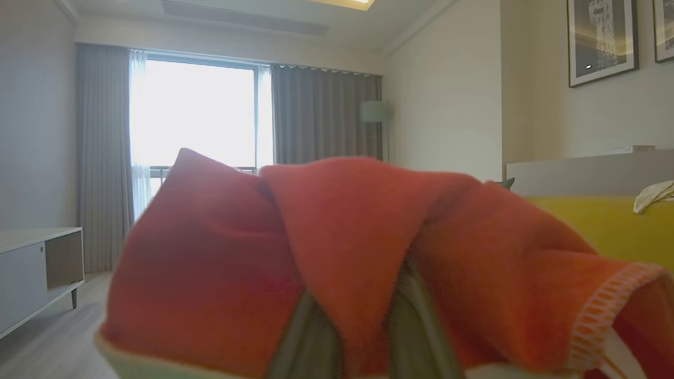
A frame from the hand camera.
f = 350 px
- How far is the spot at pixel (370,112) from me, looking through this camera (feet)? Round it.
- 12 ft.
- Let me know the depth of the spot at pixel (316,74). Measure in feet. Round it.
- 11 ft.
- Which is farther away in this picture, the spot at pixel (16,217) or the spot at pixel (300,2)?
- The spot at pixel (300,2).
